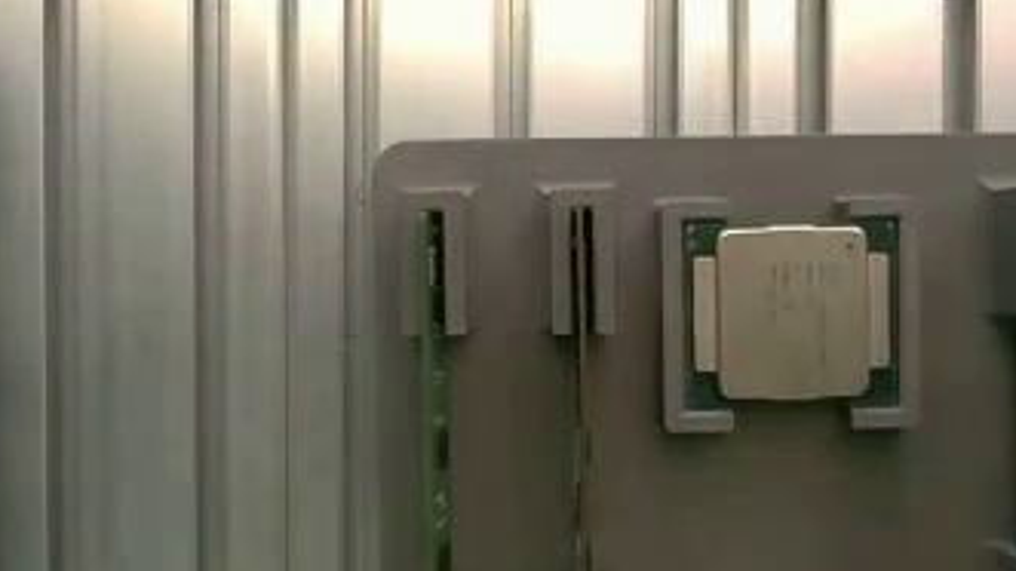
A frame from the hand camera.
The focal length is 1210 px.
<question>Between the ram and the square silver processor, which has the smaller pixel column number, counting from the image's left edge: the square silver processor or the ram?</question>
<answer>the ram</answer>
<question>If a person looks straight into the lens, is the square silver processor on their left side relative to the ram?</question>
<answer>yes</answer>
<question>Would tapping the grey fixture from the right move it closer to the middle of the image?</question>
<answer>yes</answer>
<question>From the middle of the image, which direction, right or left, should a sideways sweep go so that it reaches the border having never met the grey fixture?</question>
<answer>left</answer>
